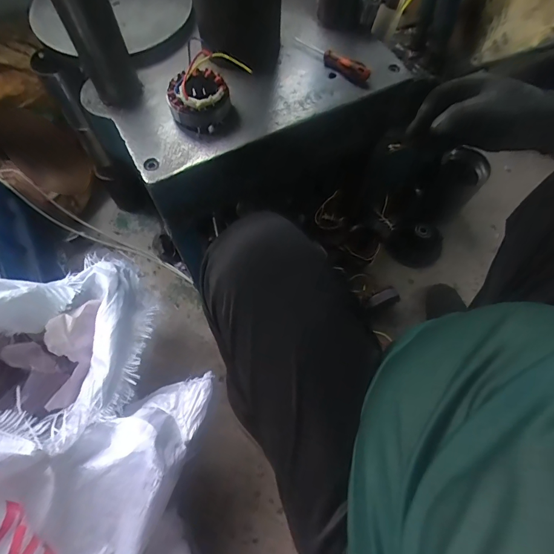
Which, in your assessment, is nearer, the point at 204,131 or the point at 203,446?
the point at 204,131

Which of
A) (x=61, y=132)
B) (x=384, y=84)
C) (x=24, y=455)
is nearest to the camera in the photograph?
(x=24, y=455)

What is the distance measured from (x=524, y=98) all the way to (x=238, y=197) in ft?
1.651

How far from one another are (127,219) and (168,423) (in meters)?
0.641

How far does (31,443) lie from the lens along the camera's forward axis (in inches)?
15.83

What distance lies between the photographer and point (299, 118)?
544 millimetres

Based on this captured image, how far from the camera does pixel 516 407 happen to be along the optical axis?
0.810 ft

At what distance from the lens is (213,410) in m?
0.800

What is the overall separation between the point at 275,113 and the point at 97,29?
10.04 inches

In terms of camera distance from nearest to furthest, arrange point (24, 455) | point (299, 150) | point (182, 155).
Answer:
point (24, 455) < point (182, 155) < point (299, 150)

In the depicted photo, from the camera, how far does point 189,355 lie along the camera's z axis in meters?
0.867

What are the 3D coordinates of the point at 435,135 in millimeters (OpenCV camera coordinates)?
(194, -173, 439)

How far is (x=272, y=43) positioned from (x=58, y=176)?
680mm

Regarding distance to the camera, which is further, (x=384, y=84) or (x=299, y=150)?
(x=299, y=150)

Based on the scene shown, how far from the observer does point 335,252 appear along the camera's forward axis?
87.2 centimetres

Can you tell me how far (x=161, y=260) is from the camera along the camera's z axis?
36.44 inches

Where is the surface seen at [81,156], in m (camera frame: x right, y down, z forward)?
(-0.500, -0.308, 0.920)

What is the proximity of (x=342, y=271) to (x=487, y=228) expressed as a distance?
48.4 centimetres

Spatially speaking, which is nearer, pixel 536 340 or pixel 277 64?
pixel 536 340

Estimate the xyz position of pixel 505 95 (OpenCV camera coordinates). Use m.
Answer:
(0.254, -0.201, 0.398)

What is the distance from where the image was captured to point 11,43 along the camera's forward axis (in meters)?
0.841

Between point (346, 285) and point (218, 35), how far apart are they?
56.9 cm

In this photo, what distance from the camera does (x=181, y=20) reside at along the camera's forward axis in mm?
604
